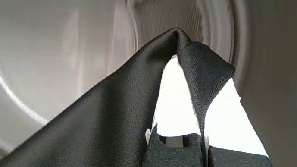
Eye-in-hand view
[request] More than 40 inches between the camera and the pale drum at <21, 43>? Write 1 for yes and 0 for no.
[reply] 0
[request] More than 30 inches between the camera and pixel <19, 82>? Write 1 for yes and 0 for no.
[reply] 0
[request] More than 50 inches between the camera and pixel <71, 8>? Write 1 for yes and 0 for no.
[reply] 0
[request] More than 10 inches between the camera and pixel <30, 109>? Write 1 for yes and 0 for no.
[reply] 1
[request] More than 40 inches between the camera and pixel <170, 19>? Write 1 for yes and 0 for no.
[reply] 0
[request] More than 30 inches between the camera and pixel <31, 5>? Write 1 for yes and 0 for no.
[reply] 0
